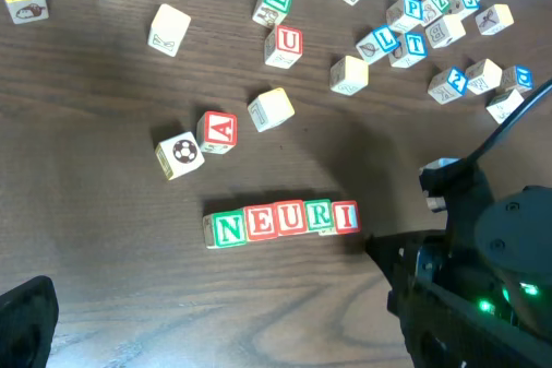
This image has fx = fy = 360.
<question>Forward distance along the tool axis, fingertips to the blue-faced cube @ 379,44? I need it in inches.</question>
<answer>~14.4 in</answer>
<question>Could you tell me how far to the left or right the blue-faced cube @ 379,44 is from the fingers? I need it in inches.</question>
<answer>7.1 in right</answer>
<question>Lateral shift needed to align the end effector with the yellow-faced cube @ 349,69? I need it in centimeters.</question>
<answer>13.6 cm right</answer>
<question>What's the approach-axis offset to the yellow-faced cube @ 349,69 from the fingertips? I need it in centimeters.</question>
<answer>~32.5 cm</answer>
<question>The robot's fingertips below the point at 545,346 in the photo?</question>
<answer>no</answer>
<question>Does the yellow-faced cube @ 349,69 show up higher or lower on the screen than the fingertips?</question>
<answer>higher</answer>
